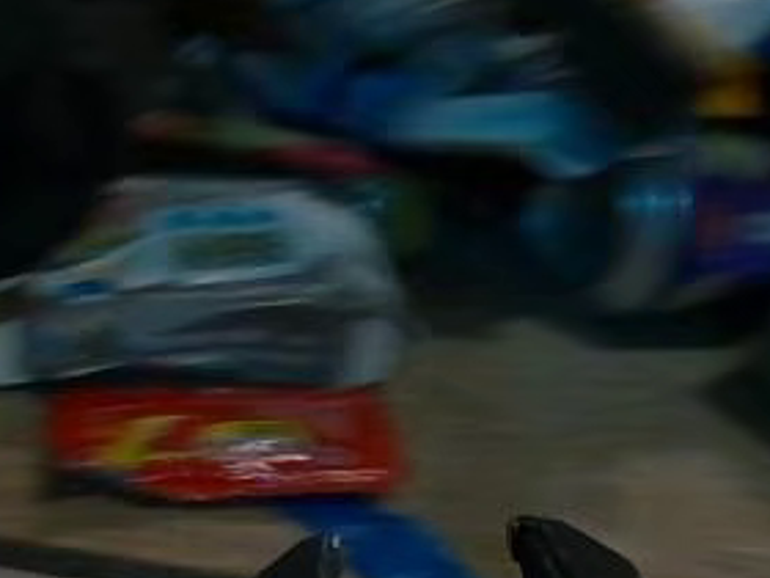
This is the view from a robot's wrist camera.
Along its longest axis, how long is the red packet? 0.07 metres
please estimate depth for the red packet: 0.24 metres
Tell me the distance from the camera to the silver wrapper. 0.25 metres
